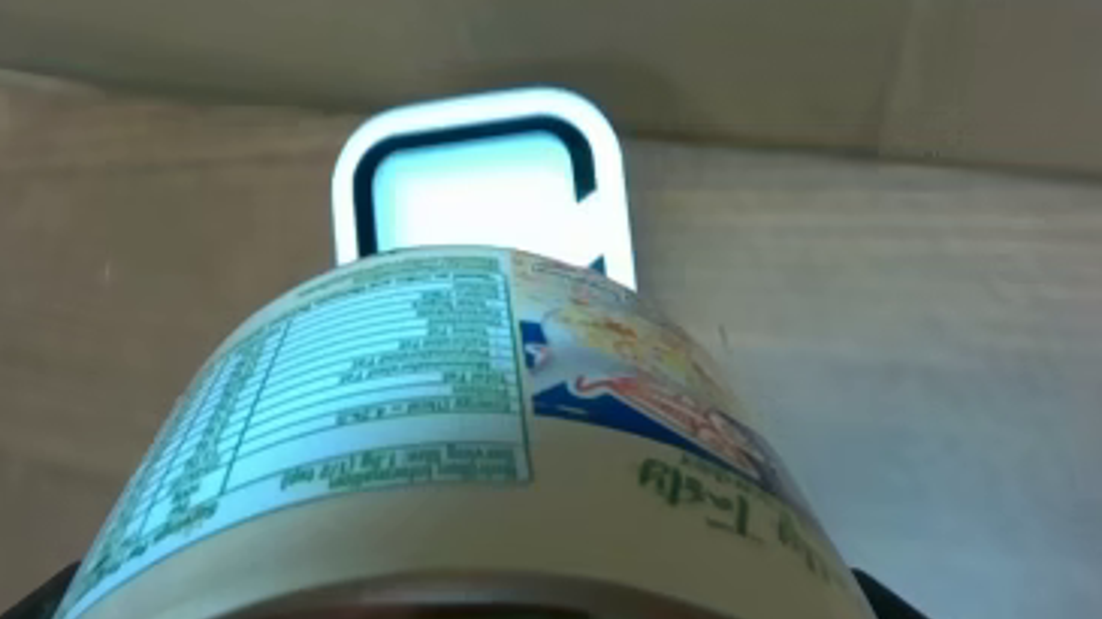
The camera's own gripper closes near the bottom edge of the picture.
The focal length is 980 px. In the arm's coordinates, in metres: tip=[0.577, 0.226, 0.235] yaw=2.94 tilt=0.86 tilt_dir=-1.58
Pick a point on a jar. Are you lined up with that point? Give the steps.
Jar: pixel (433, 445)
Going straight down, the gripper lands at: (481, 617)
Error right in the image ≈ 0.003 m
Error up in the image ≈ 0.010 m
Image right, in the arm's axes = (cos(yaw), sin(yaw)) = (cos(2.94), sin(2.94)) = (-0.980, 0.200)
Image up, in the arm's axes = (-sin(yaw), cos(yaw)) = (-0.200, -0.980)
Move = error right * image right + error up * image up = 0.003 * (-0.980, 0.200) + 0.010 * (-0.200, -0.980) = (-0.005, -0.009) m
Goal = tip + move = (0.577, 0.226) + (-0.005, -0.009) = (0.572, 0.217) m
Distance to move = sqrt((-0.005)^2 + (-0.009)^2) = 0.010 m
Lined up (within 0.02 m)? 0.010 < 0.02, so yes
